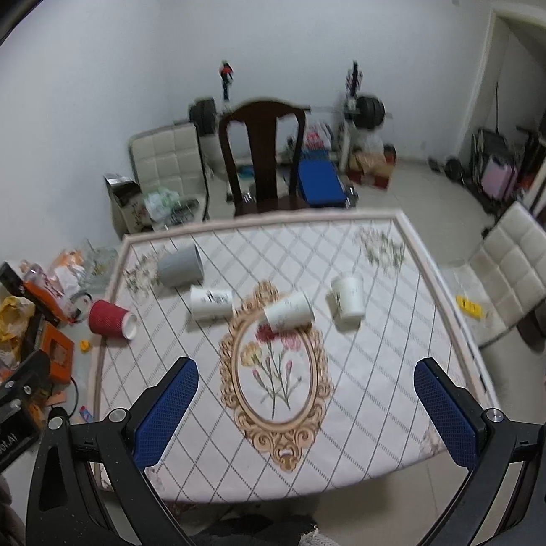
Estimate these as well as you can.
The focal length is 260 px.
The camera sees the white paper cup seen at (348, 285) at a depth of 544 millimetres.
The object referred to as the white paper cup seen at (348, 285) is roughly 102 millimetres long.
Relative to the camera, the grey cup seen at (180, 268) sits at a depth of 545 millimetres.
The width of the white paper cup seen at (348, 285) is 63 millimetres.
